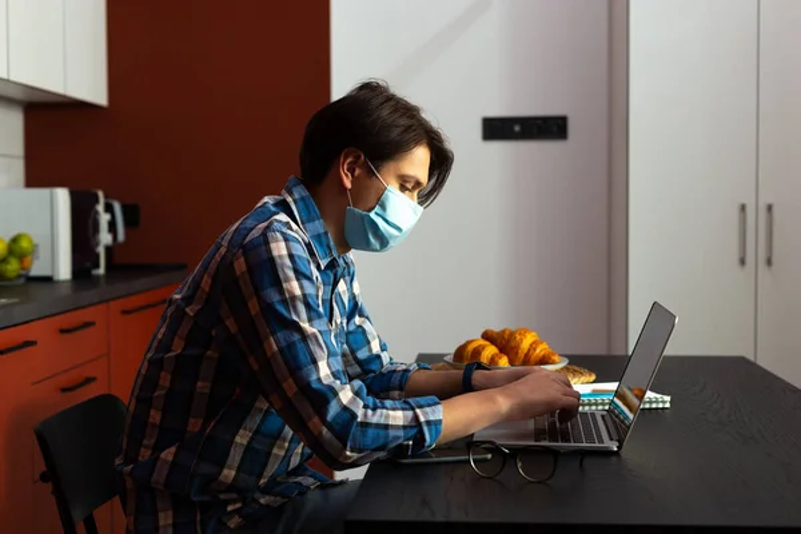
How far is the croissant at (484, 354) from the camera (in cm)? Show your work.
Edge pixels: (452, 358), (509, 361)
Physical size ~ 10.8 cm
Size in pixels = sqrt((509 - 452)**2 + (361 - 358)**2) = 57 px
Focal length ~ 1010 px
Depth = focal length * physical size / size in pixels = 1010 * 10.8 / 57 = 191.4 cm
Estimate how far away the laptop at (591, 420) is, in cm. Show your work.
Edge pixels: (477, 442), (663, 305)
Physical size ~ 34.9 cm
Size in pixels = sqrt((663 - 477)**2 + (442 - 305)**2) = 231 px
Depth = focal length * physical size / size in pixels = 1010 * 34.9 / 231 = 152.6 cm
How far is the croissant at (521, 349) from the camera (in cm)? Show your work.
Edge pixels: (481, 335), (560, 360)
Physical size ~ 15.8 cm
Size in pixels = sqrt((560 - 481)**2 + (360 - 335)**2) = 83 px
Depth = focal length * physical size / size in pixels = 1010 * 15.8 / 83 = 192.3 cm
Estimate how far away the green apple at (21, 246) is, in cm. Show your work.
Edge pixels: (8, 245), (35, 245)
Physical size ~ 8.1 cm
Size in pixels = 35 - 8 = 27 px
Depth = focal length * physical size / size in pixels = 1010 * 8.1 / 27 = 303.0 cm
